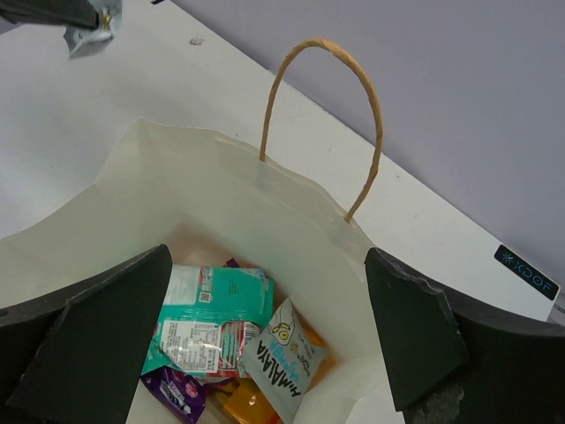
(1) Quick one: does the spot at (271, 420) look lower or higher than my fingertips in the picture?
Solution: lower
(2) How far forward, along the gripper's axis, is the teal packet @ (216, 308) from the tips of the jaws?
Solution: 8.0 cm
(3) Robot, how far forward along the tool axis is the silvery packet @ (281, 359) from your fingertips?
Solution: 3.3 cm
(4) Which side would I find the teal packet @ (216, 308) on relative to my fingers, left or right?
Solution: left
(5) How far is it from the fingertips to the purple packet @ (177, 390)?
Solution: 28.3 cm
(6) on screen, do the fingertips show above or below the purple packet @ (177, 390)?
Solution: above
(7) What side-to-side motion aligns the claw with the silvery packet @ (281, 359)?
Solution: right by 0.4 cm
